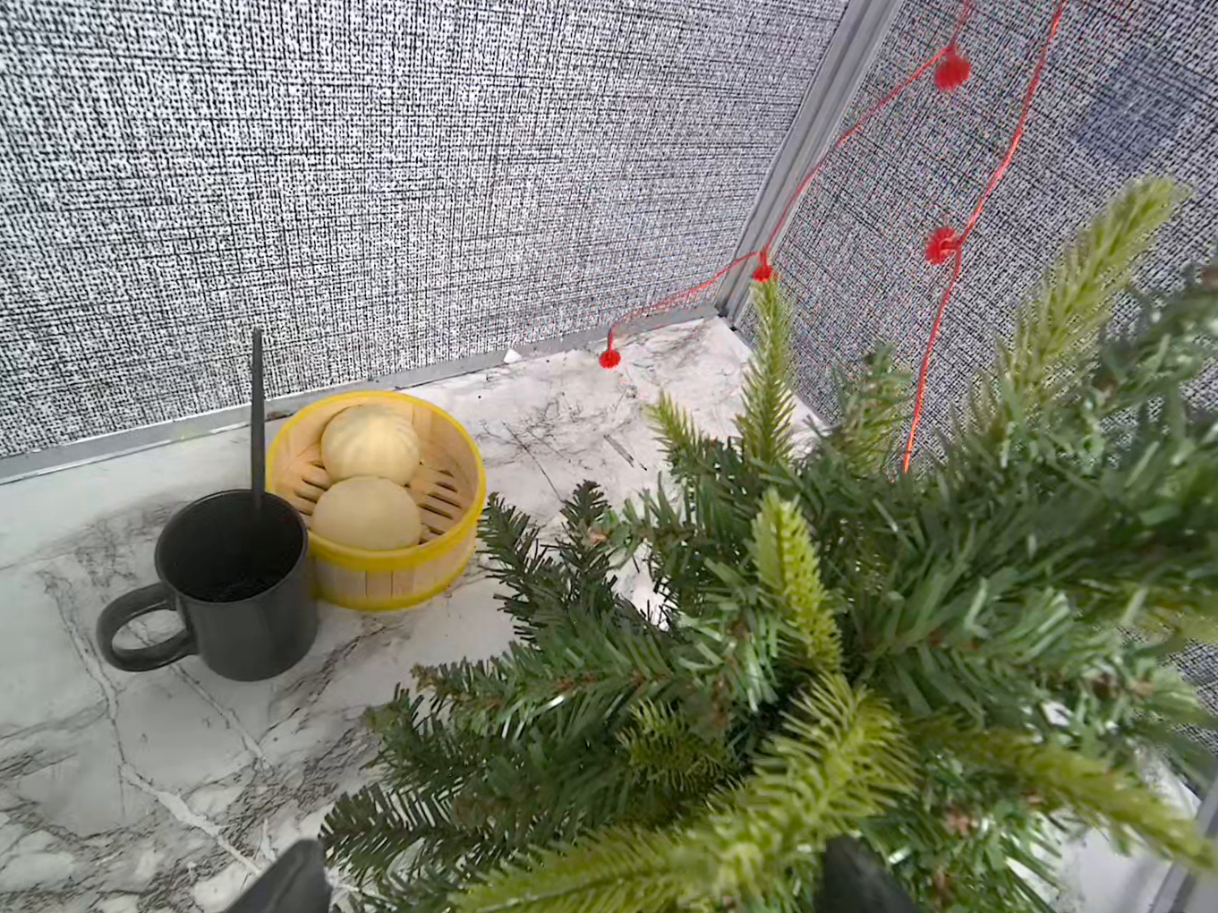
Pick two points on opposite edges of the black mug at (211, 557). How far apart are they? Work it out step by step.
Real span ≈ 9.8 cm
Opposite edges: (203, 661), (217, 493)
Span in the image = √((217 - 203)² + (661 - 493)²) = 169 px
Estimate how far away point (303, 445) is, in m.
0.469
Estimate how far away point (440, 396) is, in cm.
59.6
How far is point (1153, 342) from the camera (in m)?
0.149
